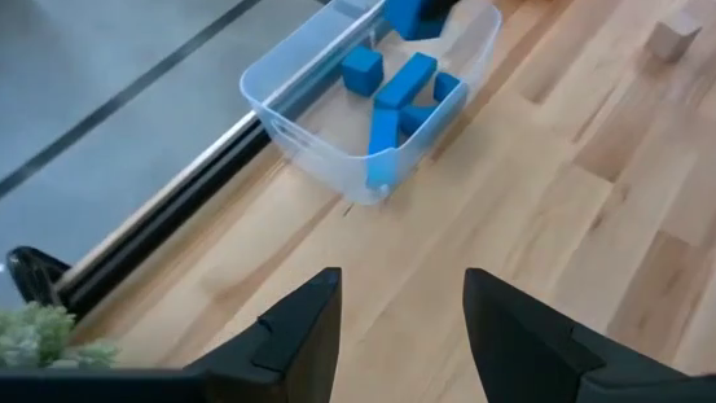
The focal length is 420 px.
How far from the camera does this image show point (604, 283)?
304 millimetres

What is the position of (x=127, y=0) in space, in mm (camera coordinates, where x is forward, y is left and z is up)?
(2199, 1176, 1024)

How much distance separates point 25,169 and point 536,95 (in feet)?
6.372

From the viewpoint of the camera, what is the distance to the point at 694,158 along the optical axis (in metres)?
0.352

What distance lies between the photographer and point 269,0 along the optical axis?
211.2cm

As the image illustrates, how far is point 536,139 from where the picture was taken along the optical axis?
1.239 ft

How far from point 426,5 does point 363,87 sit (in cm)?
16.5

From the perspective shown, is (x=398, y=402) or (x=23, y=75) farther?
(x=23, y=75)

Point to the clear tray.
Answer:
(345,135)

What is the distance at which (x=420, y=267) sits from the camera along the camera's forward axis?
324 mm

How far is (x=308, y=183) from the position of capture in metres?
0.373

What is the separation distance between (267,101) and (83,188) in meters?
1.553

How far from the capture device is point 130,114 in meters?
1.780

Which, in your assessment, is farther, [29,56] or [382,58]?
[29,56]

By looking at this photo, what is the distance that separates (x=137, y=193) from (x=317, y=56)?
1406 mm

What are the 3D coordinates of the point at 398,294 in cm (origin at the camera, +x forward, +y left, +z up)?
(31.5, -3.1, -7.1)

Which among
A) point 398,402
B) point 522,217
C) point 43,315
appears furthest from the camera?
point 522,217

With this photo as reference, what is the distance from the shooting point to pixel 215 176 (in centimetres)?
37.1
